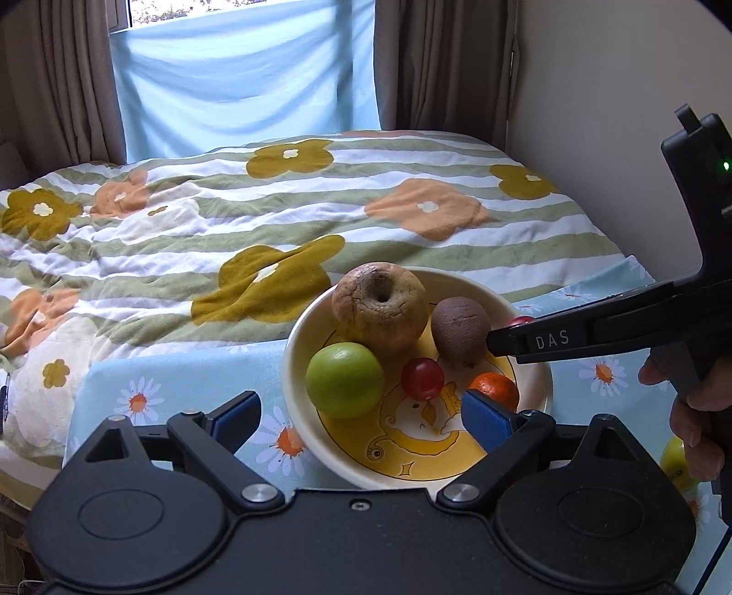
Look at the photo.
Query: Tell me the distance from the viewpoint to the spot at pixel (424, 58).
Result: Roughly 102.5 centimetres.
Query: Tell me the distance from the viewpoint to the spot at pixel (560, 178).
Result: Roughly 98.5 centimetres.
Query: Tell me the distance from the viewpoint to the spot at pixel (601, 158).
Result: Roughly 76.6 centimetres.
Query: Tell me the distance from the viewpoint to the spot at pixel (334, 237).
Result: Roughly 65.1 centimetres.
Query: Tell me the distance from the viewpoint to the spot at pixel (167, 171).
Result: Roughly 88.3 centimetres.
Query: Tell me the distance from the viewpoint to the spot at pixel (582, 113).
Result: Roughly 77.4 centimetres.
